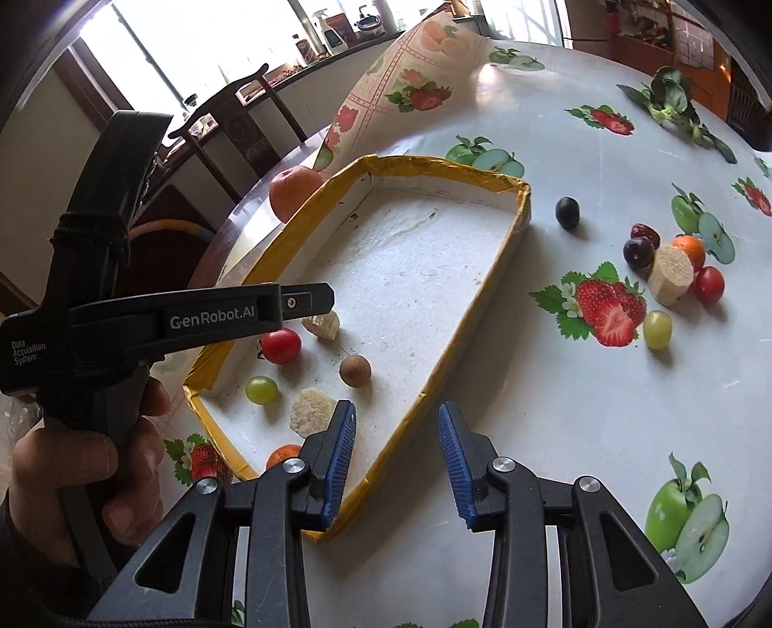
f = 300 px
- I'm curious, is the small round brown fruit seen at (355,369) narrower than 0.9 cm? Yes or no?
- No
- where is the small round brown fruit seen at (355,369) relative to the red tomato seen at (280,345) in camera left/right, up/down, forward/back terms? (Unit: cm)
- Right 6.3 cm; down 1.4 cm; back 2.8 cm
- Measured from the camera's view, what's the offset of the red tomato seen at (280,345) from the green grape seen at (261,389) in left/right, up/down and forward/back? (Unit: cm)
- Right 1.4 cm; up 3.4 cm; forward 0.9 cm
